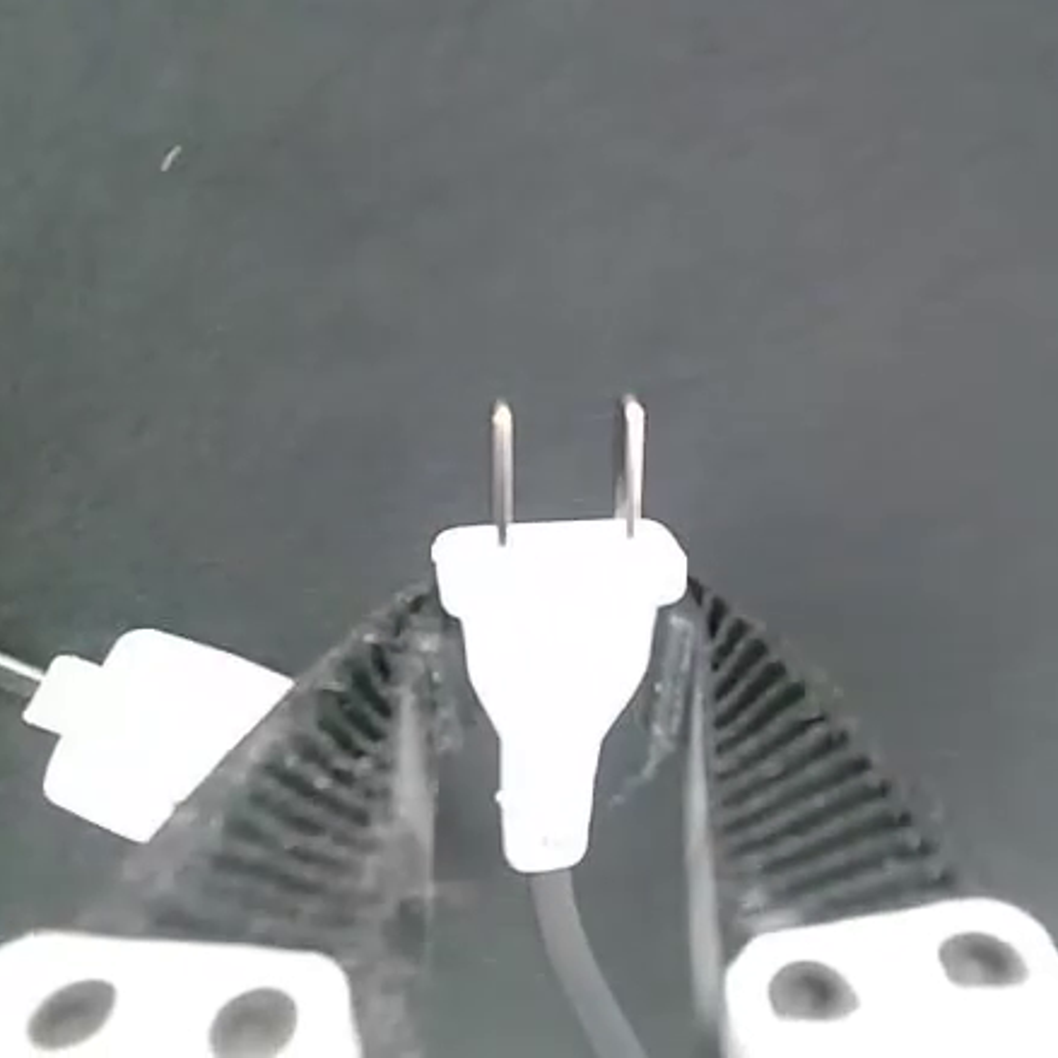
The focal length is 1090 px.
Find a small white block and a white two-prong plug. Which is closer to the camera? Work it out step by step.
Small white block: pixel (131, 731), depth: about 19.7 cm
White two-prong plug: pixel (560, 601), depth: about 11.9 cm
Compare the depths: 11.9 < 19.7
Closer to the camera: white two-prong plug
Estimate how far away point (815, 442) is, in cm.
23.7
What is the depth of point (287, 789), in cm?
9.3
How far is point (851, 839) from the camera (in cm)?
9.0
